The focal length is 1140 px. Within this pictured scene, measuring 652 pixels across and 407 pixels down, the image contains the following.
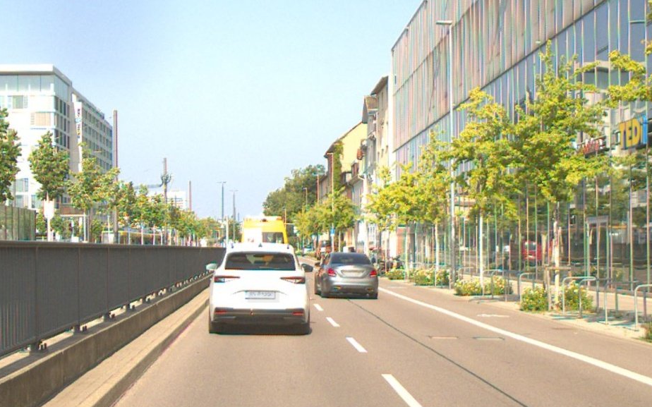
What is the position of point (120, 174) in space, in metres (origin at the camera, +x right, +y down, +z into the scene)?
(-12.56, -1.68, 69.31)

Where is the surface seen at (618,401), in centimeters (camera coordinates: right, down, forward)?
(308, 198, 1207)

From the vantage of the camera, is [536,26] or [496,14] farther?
[496,14]

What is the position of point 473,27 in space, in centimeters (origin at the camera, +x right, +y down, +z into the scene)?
(771, -877, 6030)

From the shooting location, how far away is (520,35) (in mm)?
49848

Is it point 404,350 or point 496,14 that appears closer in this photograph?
point 404,350

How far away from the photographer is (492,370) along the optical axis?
1473 cm

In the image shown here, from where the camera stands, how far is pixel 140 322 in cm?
1751

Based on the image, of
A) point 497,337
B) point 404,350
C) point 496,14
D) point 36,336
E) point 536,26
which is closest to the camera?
point 36,336

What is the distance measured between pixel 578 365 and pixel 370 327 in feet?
24.2

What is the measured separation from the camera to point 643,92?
20791 millimetres

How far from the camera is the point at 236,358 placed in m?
15.8

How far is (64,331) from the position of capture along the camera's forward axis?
1183cm

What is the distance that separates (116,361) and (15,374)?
4860 millimetres

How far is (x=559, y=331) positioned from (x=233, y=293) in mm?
7256

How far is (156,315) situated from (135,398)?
8.64 m

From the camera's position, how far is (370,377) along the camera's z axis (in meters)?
13.8

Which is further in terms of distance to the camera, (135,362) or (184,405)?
(135,362)

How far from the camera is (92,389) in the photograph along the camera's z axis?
433 inches

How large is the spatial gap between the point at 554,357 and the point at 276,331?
20.1 feet

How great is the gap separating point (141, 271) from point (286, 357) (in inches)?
174

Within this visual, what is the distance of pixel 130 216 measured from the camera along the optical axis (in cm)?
7917

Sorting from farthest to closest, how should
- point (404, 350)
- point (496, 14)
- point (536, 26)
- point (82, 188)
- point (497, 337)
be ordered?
point (82, 188), point (496, 14), point (536, 26), point (497, 337), point (404, 350)
